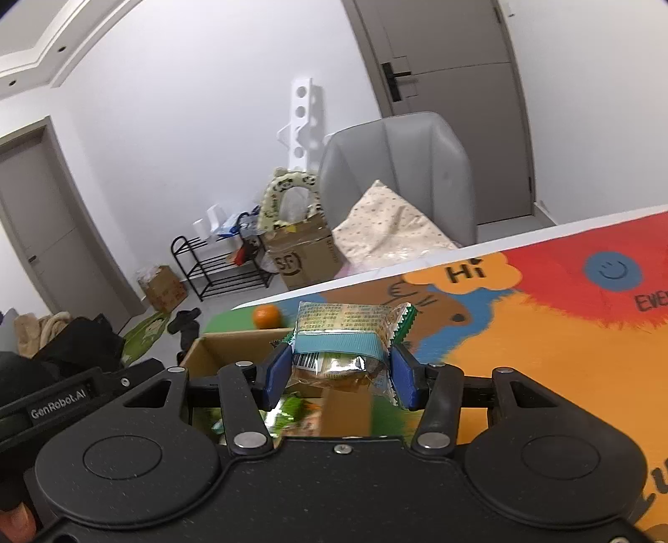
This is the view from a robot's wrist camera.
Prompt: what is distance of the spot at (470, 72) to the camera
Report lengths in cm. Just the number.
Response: 134.6

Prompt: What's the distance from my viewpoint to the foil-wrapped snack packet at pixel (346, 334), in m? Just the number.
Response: 0.130

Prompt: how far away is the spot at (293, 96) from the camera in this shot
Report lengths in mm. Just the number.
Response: 1519

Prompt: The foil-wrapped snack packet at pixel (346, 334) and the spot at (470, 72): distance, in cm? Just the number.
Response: 180.9

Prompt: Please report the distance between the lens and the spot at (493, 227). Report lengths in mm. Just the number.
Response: 1765

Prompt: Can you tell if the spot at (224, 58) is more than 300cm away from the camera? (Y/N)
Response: N.

